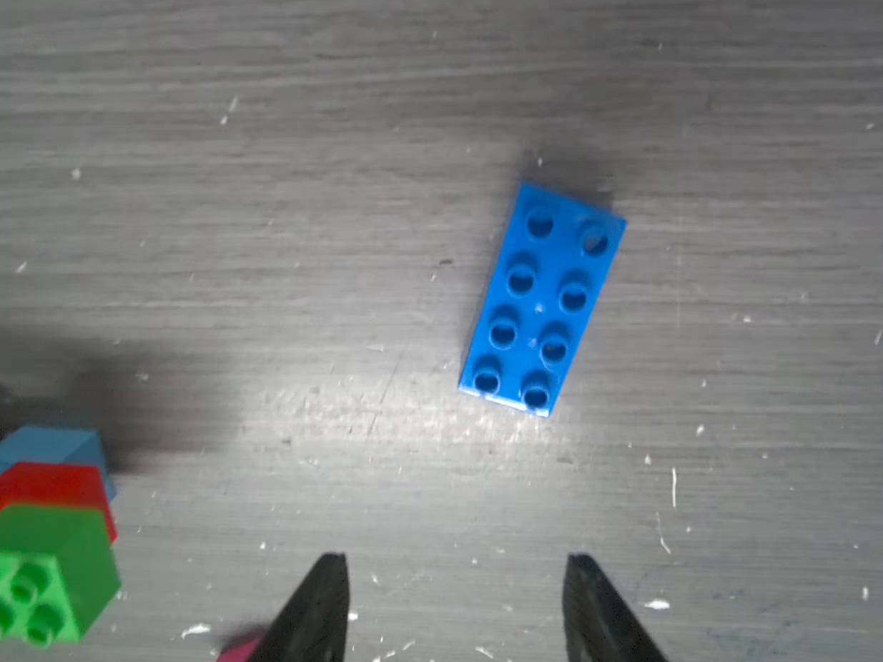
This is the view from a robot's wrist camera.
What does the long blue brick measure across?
3.0 cm.

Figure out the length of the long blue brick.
6.2 cm.

